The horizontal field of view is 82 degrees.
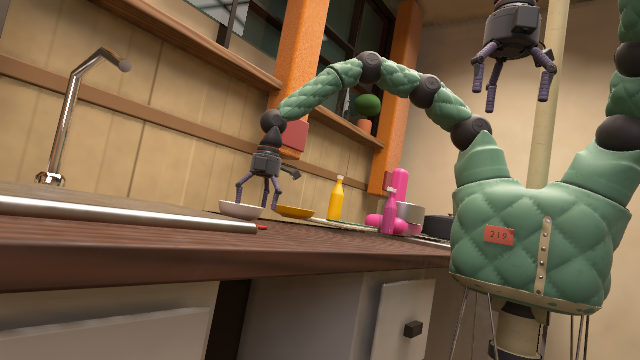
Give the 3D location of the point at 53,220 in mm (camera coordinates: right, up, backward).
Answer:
(-359, -54, -495)

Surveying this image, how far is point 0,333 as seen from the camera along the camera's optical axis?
0.368 meters

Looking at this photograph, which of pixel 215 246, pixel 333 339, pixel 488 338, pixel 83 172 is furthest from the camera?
pixel 488 338

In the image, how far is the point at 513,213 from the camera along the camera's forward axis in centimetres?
88.2

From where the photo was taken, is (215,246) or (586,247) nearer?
(215,246)

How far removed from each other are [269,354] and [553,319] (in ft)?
7.709

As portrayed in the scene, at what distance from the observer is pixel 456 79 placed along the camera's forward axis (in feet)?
11.031

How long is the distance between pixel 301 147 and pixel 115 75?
989mm

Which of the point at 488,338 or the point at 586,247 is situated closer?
the point at 586,247

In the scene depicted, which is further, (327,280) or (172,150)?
(172,150)

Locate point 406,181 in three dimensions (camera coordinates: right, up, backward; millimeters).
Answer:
(488, -8, -2075)

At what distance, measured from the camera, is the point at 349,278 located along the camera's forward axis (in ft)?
3.708

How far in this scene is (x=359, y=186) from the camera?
3.126 meters

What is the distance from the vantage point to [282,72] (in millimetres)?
2059

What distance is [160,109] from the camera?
1.652m

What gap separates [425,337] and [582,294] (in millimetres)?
758

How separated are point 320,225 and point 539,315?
6.217 feet

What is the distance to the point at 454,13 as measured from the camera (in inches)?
131.37

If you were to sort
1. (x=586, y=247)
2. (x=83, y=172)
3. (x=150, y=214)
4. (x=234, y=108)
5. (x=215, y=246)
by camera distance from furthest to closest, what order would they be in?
1. (x=234, y=108)
2. (x=83, y=172)
3. (x=586, y=247)
4. (x=150, y=214)
5. (x=215, y=246)

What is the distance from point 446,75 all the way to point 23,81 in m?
3.147

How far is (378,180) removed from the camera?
3087mm

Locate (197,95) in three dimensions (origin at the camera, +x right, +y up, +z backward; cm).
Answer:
(-59.8, 41.3, -179.8)

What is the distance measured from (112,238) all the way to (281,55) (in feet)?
5.983
